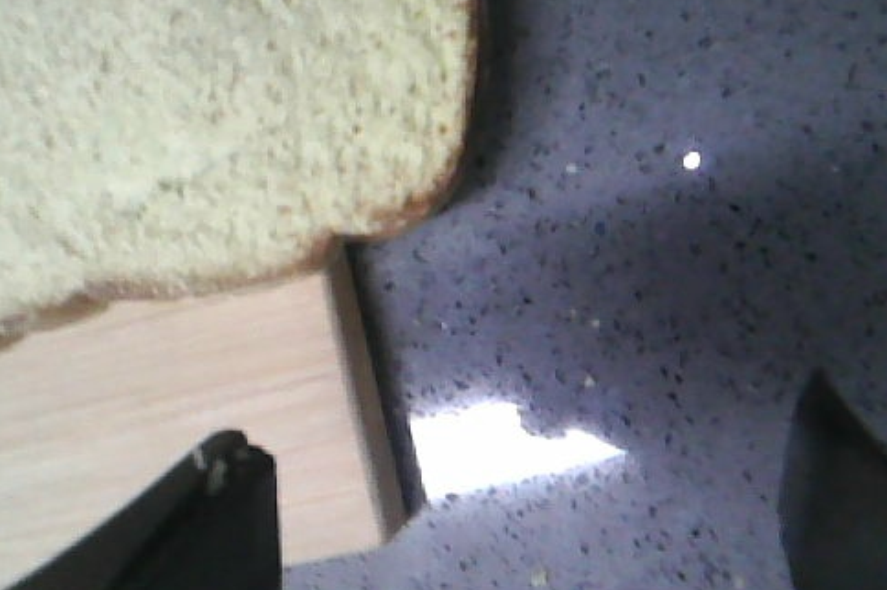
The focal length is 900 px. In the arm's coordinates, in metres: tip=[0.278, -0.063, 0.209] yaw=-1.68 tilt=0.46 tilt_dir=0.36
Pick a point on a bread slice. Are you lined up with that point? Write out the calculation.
Bread slice: pixel (200, 30)
Where the gripper would land: (616, 393)
Error right in the image ~ -0.085 m
Error up in the image ~ 0.083 m
Image right, in the arm's axes = (cos(yaw), sin(yaw)) = (cos(-1.68), sin(-1.68)) = (-0.109, -0.994)
Image up, in the arm's axes = (-sin(yaw), cos(yaw)) = (0.994, -0.109)
Move = error right * image right + error up * image up = -0.085 * (-0.109, -0.994) + 0.083 * (0.994, -0.109) = (0.092, 0.075) m
Goal = tip + move = (0.278, -0.063) + (0.092, 0.075) = (0.370, 0.012) m
Length of the move = sqrt(0.092**2 + 0.075**2) = 0.119 m
Lined up (within 0.02 m)? 0.119 >= 0.02, so no
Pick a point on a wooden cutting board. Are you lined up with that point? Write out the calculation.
Wooden cutting board: pixel (48, 429)
Where the gripper would land: (616, 393)
Error right in the image ~ -0.139 m
Error up in the image ~ -0.007 m
Image right, in the arm's axes = (cos(yaw), sin(yaw)) = (cos(-1.68), sin(-1.68)) = (-0.109, -0.994)
Image up, in the arm's axes = (-sin(yaw), cos(yaw)) = (0.994, -0.109)
Move = error right * image right + error up * image up = -0.139 * (-0.109, -0.994) + (-0.007) * (0.994, -0.109) = (0.008, 0.139) m
Goal = tip + move = (0.278, -0.063) + (0.008, 0.139) = (0.286, 0.076) m
Length of the move = sqrt(0.008**2 + 0.139**2) = 0.139 m
Lined up (within 0.02 m)? 0.139 >= 0.02, so no
